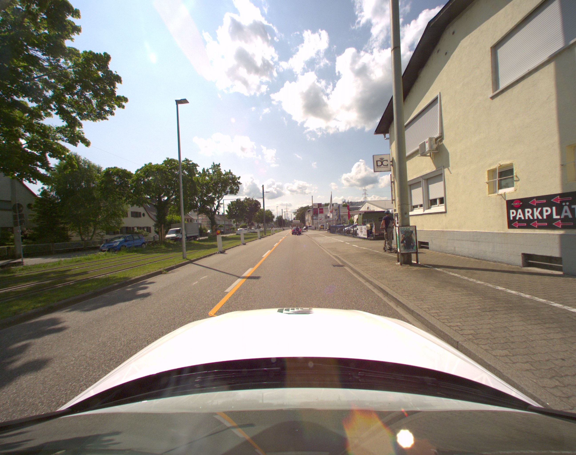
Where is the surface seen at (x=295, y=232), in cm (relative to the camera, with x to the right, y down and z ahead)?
(63, 121, 4104)

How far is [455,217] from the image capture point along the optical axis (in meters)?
8.09

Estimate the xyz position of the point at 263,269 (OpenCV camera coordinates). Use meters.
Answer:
(-1.01, 1.53, 7.73)

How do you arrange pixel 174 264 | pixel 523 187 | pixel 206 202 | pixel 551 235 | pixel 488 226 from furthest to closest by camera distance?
pixel 206 202, pixel 174 264, pixel 488 226, pixel 523 187, pixel 551 235

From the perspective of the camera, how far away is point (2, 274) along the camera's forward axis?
959 centimetres

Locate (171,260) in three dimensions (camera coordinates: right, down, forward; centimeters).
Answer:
(-617, 173, 1100)

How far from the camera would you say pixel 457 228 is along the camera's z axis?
26.3 ft

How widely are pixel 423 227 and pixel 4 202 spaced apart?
37.2m

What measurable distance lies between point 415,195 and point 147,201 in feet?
82.2

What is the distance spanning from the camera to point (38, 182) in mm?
10997

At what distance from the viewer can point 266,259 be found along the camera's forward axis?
33.0 feet

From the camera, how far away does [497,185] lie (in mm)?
6643

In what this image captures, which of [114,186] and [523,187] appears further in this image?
[114,186]

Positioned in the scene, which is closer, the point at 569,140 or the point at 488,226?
the point at 569,140

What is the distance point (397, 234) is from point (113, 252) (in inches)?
783

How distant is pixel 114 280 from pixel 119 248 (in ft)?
48.0

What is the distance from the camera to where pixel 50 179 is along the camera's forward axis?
11229 mm

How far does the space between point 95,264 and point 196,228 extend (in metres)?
22.0

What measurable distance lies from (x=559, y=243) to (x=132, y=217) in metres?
48.4

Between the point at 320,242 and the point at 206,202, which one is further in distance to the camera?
the point at 206,202

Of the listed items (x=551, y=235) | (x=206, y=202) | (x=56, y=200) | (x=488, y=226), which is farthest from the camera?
(x=206, y=202)

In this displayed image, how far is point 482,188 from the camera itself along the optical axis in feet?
22.6

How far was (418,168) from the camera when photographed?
10.3m
